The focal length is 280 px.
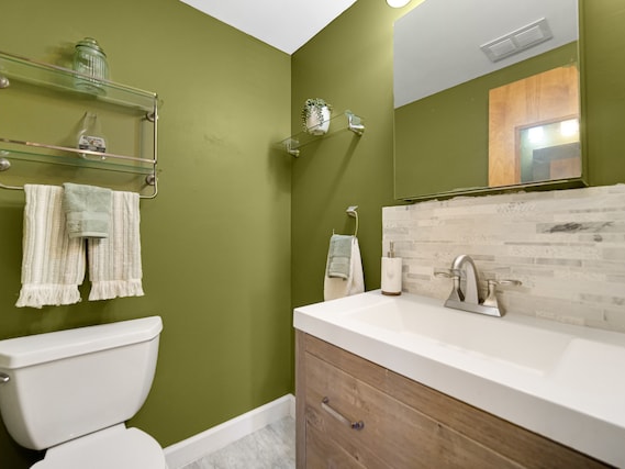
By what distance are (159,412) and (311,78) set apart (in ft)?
6.40

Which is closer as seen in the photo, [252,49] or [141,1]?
[141,1]

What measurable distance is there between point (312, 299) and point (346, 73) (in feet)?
4.14

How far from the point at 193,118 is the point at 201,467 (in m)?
1.75

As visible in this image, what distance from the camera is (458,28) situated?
3.25 ft

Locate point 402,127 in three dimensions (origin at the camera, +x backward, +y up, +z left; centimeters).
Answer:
(-116, 45, -38)

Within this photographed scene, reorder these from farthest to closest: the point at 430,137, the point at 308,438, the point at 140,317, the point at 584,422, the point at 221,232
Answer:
the point at 221,232, the point at 140,317, the point at 430,137, the point at 308,438, the point at 584,422

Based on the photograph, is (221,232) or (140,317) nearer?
(140,317)

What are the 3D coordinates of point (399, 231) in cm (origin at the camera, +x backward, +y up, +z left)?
(-121, 1, -38)

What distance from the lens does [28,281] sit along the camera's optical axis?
994 mm

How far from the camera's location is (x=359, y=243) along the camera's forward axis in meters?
1.38

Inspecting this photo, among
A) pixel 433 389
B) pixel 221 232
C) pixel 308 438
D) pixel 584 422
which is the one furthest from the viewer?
pixel 221 232

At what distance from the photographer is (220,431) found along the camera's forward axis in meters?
1.53

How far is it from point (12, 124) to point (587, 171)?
1907 mm

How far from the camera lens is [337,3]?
142 centimetres

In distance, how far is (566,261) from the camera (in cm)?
77

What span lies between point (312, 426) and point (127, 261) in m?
0.94

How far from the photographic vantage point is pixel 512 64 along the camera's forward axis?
0.85m

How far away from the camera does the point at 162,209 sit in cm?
139

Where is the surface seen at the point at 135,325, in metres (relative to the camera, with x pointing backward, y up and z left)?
(-1.19, -0.37, 0.72)

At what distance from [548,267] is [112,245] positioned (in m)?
1.53

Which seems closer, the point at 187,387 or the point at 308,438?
the point at 308,438

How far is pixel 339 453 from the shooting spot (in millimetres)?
762
